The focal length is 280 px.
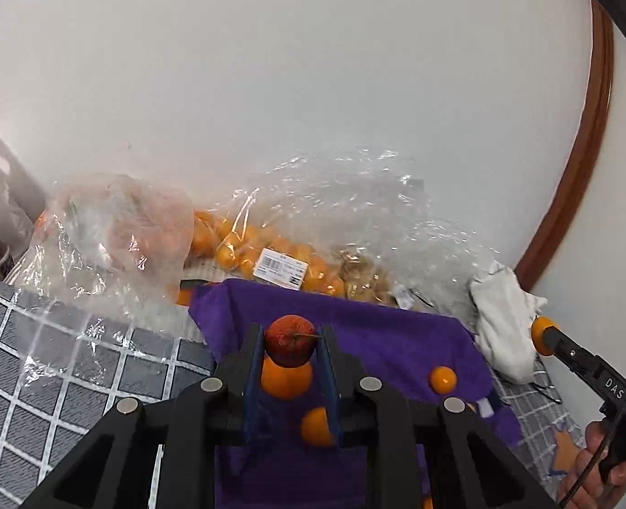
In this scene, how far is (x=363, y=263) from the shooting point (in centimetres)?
39.0

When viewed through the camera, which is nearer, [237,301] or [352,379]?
[352,379]

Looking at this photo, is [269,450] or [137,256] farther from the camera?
[137,256]

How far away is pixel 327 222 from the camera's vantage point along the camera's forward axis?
0.38 m

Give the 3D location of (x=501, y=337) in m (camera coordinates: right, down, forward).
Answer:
(0.304, 0.128, 0.356)

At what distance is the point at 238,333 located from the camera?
0.774ft

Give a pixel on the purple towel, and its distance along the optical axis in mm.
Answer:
[366,336], 311 mm

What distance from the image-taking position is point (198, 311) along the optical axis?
0.23 metres

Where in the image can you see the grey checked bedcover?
(22, 377)

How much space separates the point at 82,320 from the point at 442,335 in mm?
417

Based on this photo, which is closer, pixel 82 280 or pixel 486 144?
pixel 82 280

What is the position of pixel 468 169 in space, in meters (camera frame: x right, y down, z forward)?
(0.283, -0.152, 0.431)

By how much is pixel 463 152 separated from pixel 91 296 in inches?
21.70

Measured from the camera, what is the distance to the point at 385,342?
1.035 ft

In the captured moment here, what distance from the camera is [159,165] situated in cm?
33.1

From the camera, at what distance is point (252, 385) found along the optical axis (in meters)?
0.08

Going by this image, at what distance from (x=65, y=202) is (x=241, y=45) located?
27.6cm

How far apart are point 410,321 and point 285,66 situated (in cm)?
36.2

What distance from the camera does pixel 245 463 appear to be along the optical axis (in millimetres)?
148
